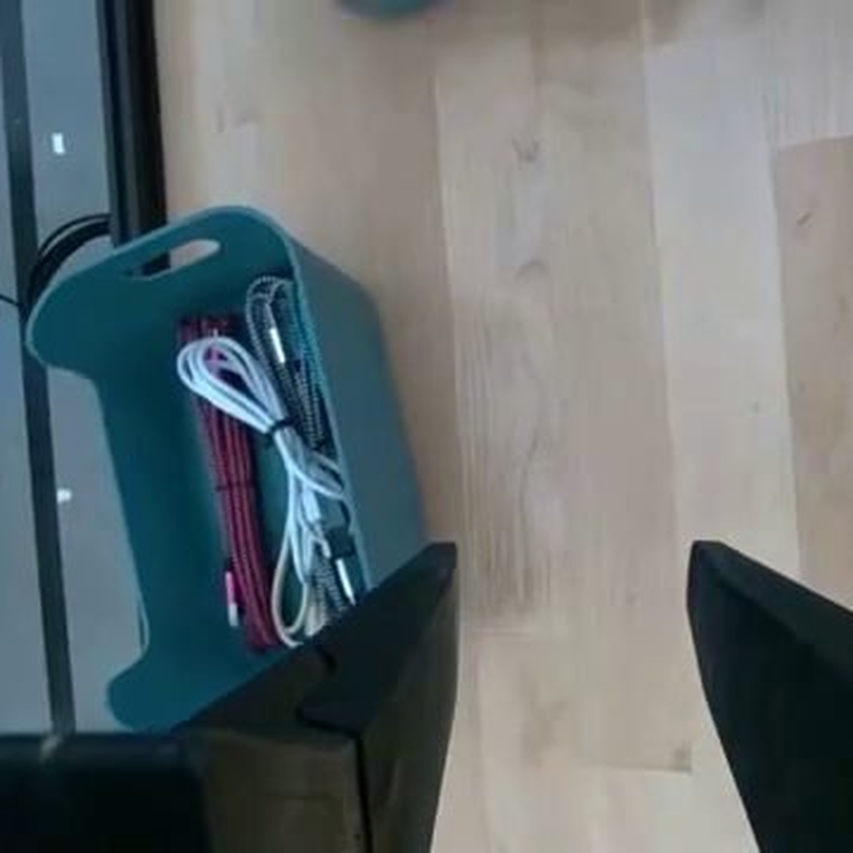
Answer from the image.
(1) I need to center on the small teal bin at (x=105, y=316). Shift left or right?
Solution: Pretty sure it's left.
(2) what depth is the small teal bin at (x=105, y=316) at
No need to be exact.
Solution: 35cm or so.
